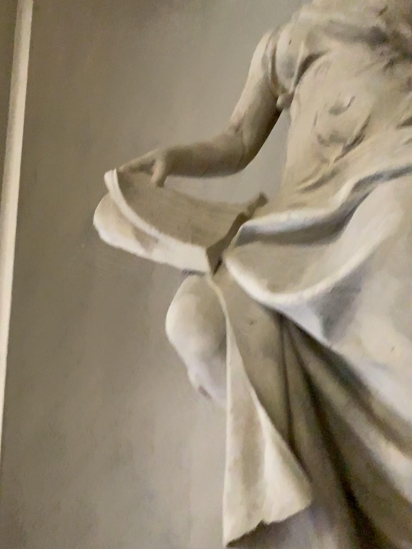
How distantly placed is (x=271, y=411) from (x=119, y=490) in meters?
1.53

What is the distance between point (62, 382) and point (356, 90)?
1841mm

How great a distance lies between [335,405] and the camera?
1177 mm

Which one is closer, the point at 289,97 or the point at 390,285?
the point at 390,285

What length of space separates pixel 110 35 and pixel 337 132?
2.05 metres

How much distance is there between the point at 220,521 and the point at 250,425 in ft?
4.62

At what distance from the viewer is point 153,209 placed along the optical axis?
1.56 meters

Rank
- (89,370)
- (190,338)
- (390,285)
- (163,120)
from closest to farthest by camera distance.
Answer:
1. (390,285)
2. (190,338)
3. (89,370)
4. (163,120)

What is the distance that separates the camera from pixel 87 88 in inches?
116

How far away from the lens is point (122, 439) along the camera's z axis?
8.05ft

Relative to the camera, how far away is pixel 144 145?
9.59ft

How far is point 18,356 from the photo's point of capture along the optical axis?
91.4 inches

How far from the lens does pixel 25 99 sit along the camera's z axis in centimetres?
268

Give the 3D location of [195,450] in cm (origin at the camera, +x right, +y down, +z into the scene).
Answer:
(-5, 88, 245)

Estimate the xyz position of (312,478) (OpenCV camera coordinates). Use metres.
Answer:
(0.24, 0.46, 1.11)

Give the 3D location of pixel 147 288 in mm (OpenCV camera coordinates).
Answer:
(-323, 74, 2697)

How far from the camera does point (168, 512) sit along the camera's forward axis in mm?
2383

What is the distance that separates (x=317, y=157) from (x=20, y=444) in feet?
5.87

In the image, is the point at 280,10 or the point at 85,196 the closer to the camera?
the point at 85,196

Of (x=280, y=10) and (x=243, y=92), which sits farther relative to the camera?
(x=280, y=10)

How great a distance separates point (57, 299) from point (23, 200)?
538mm

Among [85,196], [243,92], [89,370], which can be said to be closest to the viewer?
[243,92]

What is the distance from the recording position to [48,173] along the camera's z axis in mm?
2650
